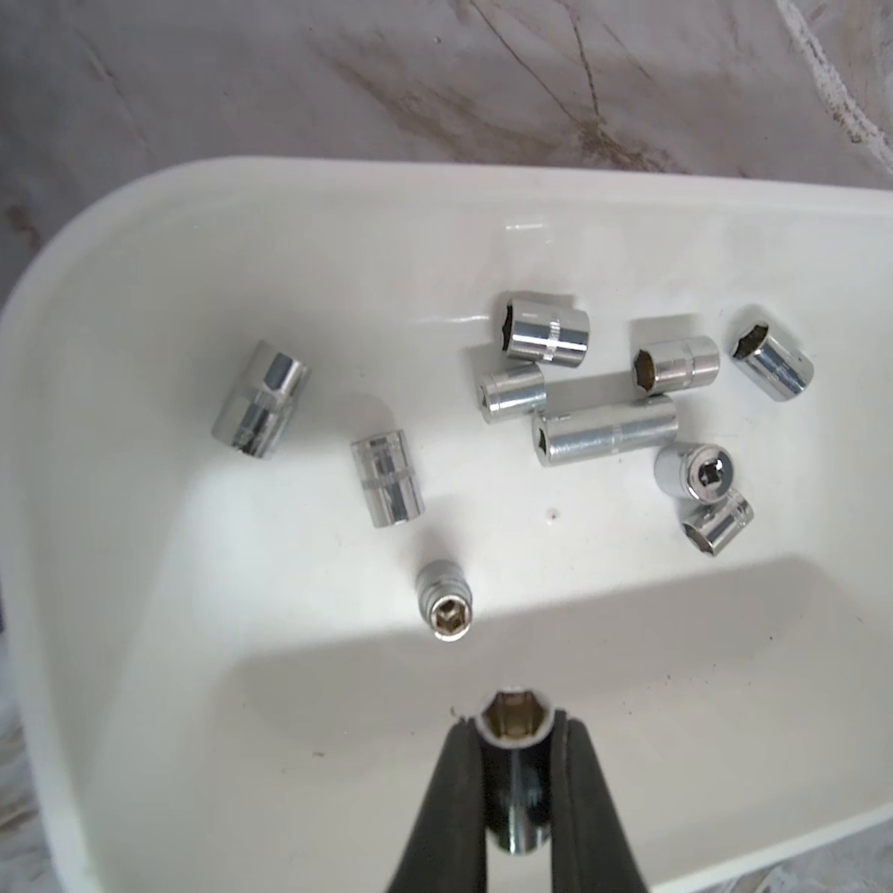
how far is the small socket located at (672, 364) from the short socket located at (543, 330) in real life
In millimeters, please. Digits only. 46
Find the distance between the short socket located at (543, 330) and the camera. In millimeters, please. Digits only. 152
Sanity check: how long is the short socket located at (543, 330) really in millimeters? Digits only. 27
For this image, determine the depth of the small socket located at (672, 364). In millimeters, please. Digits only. 167
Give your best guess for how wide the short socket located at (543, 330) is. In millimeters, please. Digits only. 17
